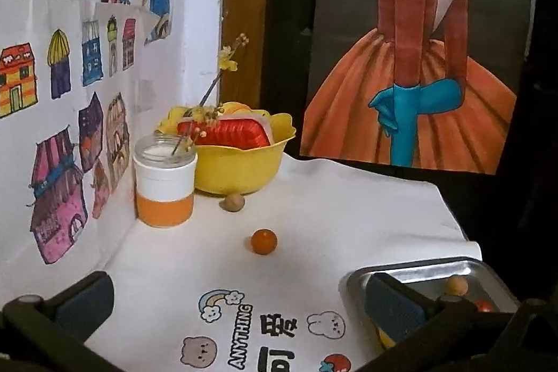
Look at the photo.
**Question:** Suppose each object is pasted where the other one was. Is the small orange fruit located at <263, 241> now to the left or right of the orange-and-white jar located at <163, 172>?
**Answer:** Left.

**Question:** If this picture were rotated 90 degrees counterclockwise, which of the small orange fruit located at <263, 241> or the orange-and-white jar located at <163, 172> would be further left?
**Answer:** The orange-and-white jar.

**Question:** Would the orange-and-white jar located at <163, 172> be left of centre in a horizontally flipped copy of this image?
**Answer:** No.

